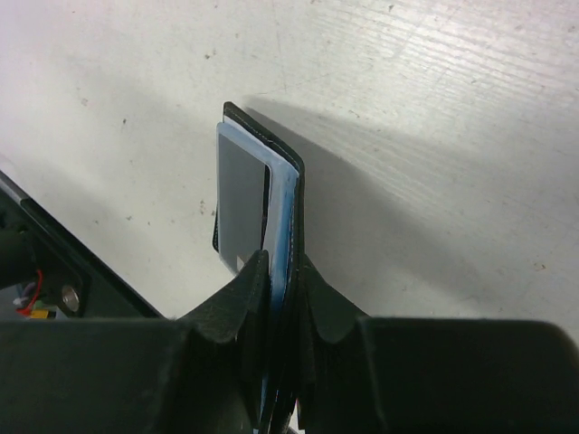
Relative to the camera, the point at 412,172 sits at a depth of 0.175 m.
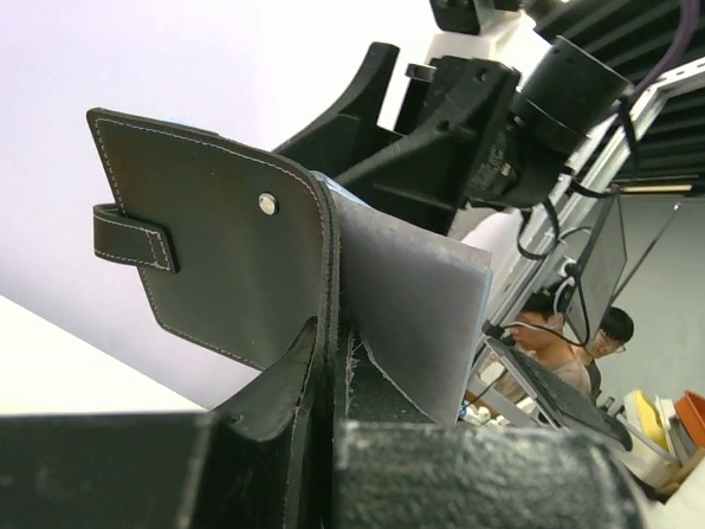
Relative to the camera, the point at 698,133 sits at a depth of 3.090 m.
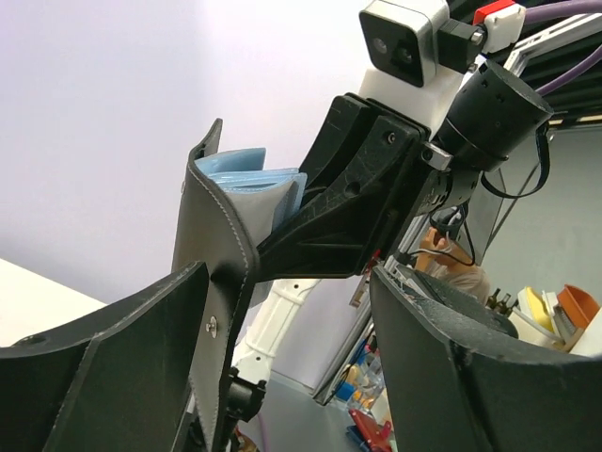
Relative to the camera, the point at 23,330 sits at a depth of 0.609 m.
